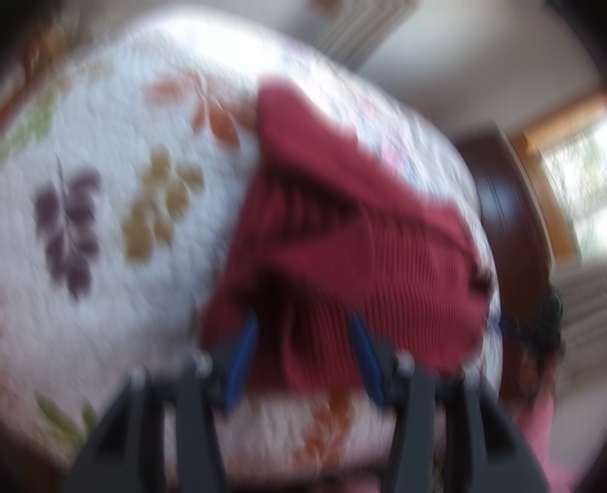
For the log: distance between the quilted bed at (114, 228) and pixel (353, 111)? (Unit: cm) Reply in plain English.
My estimate is 94 cm.
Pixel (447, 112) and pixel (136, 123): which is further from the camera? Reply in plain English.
Probably pixel (447, 112).
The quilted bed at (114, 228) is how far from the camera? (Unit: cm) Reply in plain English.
Close to 12 cm.
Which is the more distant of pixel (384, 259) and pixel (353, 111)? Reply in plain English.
pixel (353, 111)
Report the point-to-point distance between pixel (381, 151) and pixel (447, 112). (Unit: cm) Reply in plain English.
Around 155 cm.
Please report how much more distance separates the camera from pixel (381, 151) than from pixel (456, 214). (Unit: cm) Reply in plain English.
It's 31 cm farther away.
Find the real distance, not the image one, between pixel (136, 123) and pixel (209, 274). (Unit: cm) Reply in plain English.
15 cm
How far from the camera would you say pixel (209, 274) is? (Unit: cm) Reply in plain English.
Roughly 16 cm.
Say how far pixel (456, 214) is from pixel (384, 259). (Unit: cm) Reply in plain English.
I'd say 35 cm.
